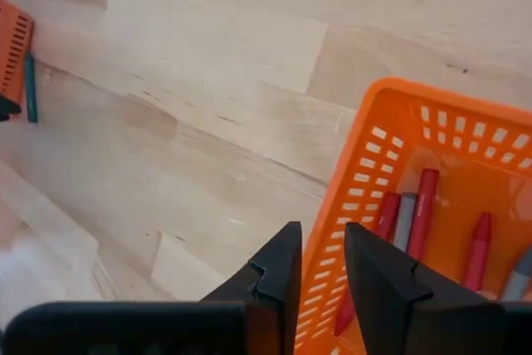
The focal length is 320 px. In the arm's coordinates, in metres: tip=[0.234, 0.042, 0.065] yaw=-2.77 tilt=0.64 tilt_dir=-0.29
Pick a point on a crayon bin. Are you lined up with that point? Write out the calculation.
Crayon bin: pixel (522, 162)
Spot straight below the gripper: (383, 217)
Error right in the image ≈ 0.061 m
Error up in the image ≈ 0.028 m
Image right, in the arm's axes = (cos(yaw), sin(yaw)) = (cos(-2.77), sin(-2.77)) = (-0.932, -0.363)
Image up, in the arm's axes = (-sin(yaw), cos(yaw)) = (0.363, -0.932)
Move = error right × image right + error up × image up = 0.061 × (-0.932, -0.363) + 0.028 × (0.363, -0.932) = (-0.047, -0.048) m
Goal = tip + move = (0.234, 0.042) + (-0.047, -0.048) = (0.187, -0.006) m
Length of the move = √((-0.047)² + (-0.048)²) = 0.067 m
Lined up (within 0.02 m)? 0.067 ≥ 0.02, so no
